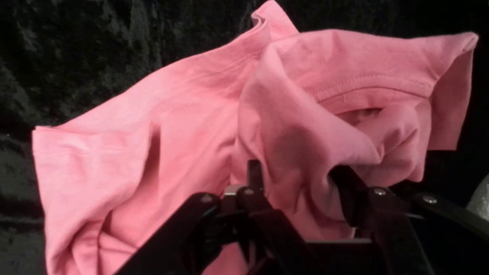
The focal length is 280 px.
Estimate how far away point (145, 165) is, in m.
0.190
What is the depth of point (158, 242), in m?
0.091
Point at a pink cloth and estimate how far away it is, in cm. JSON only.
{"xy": [308, 101], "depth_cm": 14.0}
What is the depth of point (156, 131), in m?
0.194
